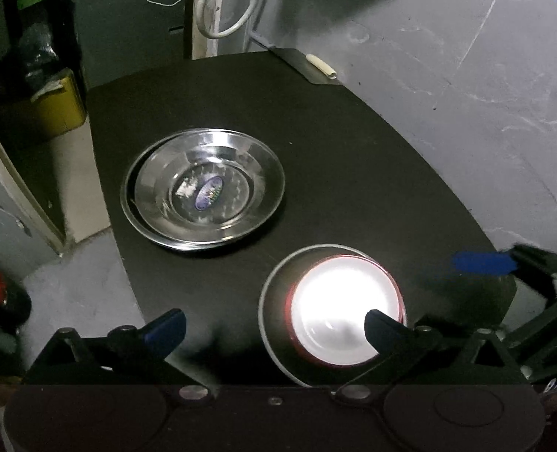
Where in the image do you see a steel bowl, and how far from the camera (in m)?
(210,191), 0.300 m

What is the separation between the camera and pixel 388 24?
0.37 metres

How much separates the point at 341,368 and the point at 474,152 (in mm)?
393

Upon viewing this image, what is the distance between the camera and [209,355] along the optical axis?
218 mm

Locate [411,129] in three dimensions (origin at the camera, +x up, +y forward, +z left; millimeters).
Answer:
(180, 444, -243)

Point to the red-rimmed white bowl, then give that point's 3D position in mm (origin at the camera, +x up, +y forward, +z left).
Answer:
(346, 317), at (-70, 202, -53)

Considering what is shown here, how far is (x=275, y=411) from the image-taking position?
0.05 m

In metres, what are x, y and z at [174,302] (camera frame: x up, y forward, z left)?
(-0.070, 0.237, 0.096)

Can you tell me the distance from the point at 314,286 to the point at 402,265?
15.5 centimetres

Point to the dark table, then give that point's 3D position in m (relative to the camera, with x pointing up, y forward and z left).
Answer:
(346, 157), at (0.101, 0.391, -0.100)

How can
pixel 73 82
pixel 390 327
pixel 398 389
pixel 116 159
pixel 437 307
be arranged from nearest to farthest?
pixel 398 389, pixel 390 327, pixel 437 307, pixel 116 159, pixel 73 82

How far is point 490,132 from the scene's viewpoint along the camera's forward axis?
1.034 ft

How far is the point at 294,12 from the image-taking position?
525 mm

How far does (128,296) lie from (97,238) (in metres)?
0.32

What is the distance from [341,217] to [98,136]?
361mm

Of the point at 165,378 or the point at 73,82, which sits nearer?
the point at 165,378

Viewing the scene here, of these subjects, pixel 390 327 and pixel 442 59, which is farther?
pixel 442 59

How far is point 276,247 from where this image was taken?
0.945 feet

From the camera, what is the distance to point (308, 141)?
1.290 feet

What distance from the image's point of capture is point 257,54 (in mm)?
541
